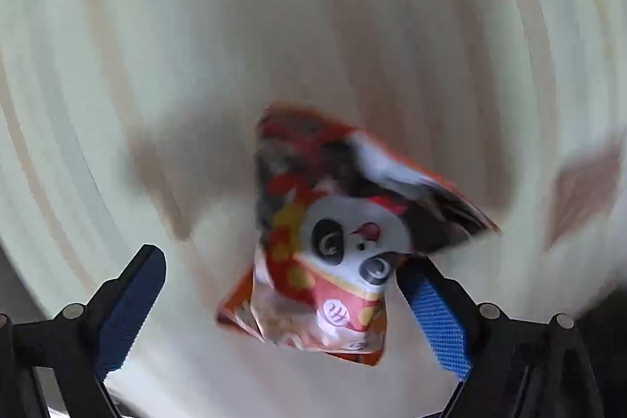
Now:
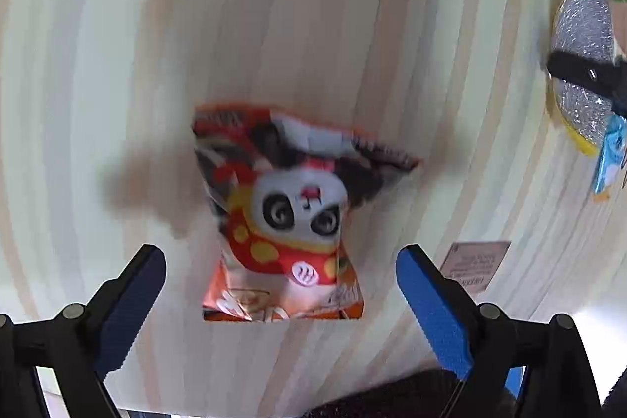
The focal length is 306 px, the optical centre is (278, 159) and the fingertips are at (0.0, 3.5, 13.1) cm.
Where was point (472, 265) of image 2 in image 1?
[588, 192]
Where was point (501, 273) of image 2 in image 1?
out of view
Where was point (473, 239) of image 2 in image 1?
[579, 147]
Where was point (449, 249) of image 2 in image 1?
[555, 182]
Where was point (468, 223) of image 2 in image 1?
[562, 130]
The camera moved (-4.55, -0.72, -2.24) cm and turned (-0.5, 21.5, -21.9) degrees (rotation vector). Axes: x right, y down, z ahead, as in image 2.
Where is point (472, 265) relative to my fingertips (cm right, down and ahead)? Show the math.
In image 1: (588, 192)
Lens distortion: too large to triangulate
Estimated depth ≈ 16.0 cm
Right of the camera ≈ 12.5 cm
Down from the camera ≈ 6.9 cm
Offset = (right, down, depth) − fingertips = (12.5, 6.9, 16.0) − (0.0, 3.5, 13.1) = (12.5, 3.4, 2.9) cm
If I closed now, would that point be between the fingertips? no
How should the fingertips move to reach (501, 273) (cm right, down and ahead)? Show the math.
In image 1: out of view, so can't triangulate
Estimated depth ≈ 17.5 cm
Right of the camera ≈ 17.0 cm
Down from the camera ≈ 8.7 cm
Offset = (right, down, depth) − fingertips = (17.0, 8.7, 17.5) − (0.0, 3.5, 13.1) = (17.0, 5.2, 4.4) cm
If I closed now, would that point be between the fingertips? no
